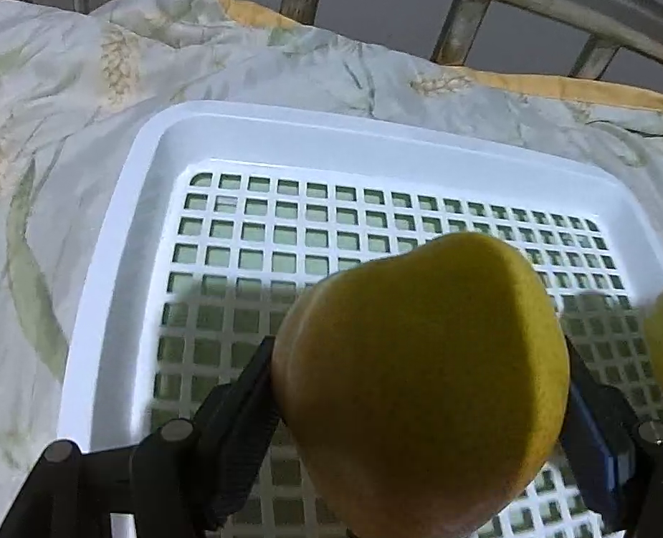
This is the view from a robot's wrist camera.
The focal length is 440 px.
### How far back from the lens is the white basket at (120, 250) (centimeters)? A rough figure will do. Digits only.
17

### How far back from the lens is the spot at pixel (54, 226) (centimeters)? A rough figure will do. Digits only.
20

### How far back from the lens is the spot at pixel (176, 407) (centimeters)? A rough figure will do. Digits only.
16

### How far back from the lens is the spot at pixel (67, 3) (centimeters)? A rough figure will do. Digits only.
71

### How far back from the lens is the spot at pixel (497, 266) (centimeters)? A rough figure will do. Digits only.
8

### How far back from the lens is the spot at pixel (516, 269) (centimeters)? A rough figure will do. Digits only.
8

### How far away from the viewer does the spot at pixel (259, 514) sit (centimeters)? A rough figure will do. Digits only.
15

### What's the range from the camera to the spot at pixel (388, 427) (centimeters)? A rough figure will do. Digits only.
7

